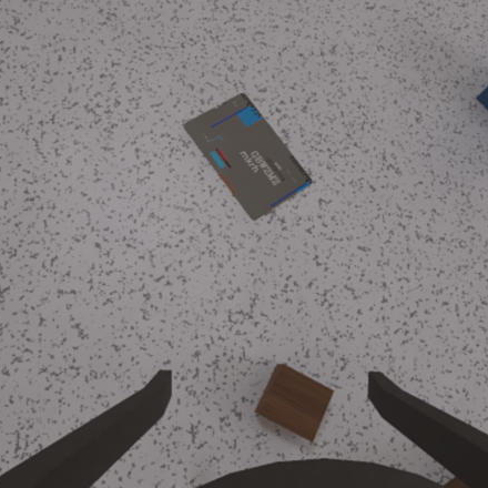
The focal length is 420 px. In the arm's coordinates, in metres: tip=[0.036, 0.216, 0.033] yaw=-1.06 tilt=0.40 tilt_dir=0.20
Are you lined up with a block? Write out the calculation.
Block: pixel (294, 402)
Spot straight below the gripper: (240, 381)
Error right in the picture ≈ 0.029 m
Error up in the picture ≈ -0.011 m
Picture right, in the arm's axes = (cos(yaw), sin(yaw)) = (cos(-1.06), sin(-1.06)) = (0.489, -0.872)
Picture up, in the arm's axes = (-sin(yaw), cos(yaw)) = (0.872, 0.489)
Move = error right × picture right + error up × picture up = 0.029 × (0.489, -0.872) + (-0.011) × (0.872, 0.489) = (0.005, -0.031) m
Goal = tip + move = (0.036, 0.216) + (0.005, -0.031) = (0.041, 0.185) m
Length of the move = √(0.005² + (-0.031)²) = 0.031 m
Lined up (within 0.02 m)? 0.031 ≥ 0.02, so no
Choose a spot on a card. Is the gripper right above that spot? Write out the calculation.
Card: pixel (247, 155)
Spot straight below the gripper: (240, 381)
Error right in the picture ≈ 0.005 m
Error up in the picture ≈ 0.153 m
Picture right, in the arm's axes = (cos(yaw), sin(yaw)) = (cos(-1.06), sin(-1.06)) = (0.489, -0.872)
Picture up, in the arm's axes = (-sin(yaw), cos(yaw)) = (0.872, 0.489)
Move = error right × picture right + error up × picture up = 0.005 × (0.489, -0.872) + 0.153 × (0.872, 0.489) = (0.136, 0.070) m
Goal = tip + move = (0.036, 0.216) + (0.136, 0.070) = (0.172, 0.286) m
Length of the move = √(0.136² + 0.070²) = 0.153 m
Lined up (within 0.02 m)? 0.153 ≥ 0.02, so no
